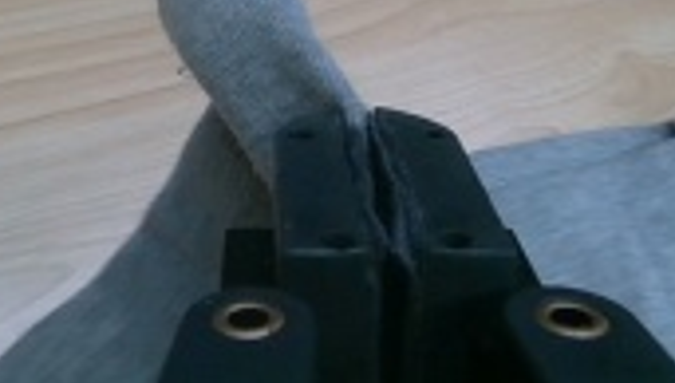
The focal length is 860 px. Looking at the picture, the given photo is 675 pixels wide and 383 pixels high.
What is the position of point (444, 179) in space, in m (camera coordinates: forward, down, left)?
(0.096, -0.001, -0.012)

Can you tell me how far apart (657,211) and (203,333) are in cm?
22.5

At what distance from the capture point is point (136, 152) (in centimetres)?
25.1

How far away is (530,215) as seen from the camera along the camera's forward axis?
26.1cm

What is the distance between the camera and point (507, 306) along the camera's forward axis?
0.252 feet

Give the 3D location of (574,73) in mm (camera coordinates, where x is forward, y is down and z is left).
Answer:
(307, -42, -83)

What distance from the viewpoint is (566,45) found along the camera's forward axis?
31.3cm

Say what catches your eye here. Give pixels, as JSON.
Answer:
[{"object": "cloth", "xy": [246, 25]}]

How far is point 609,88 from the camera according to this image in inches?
12.12

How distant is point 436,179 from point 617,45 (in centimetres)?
24.8

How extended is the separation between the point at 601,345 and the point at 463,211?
0.073ft

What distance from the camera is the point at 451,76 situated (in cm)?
29.4

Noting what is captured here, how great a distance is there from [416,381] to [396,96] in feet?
0.675

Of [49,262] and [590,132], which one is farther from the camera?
[590,132]

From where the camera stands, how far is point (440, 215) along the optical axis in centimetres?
8.8

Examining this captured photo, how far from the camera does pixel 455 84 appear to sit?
292mm
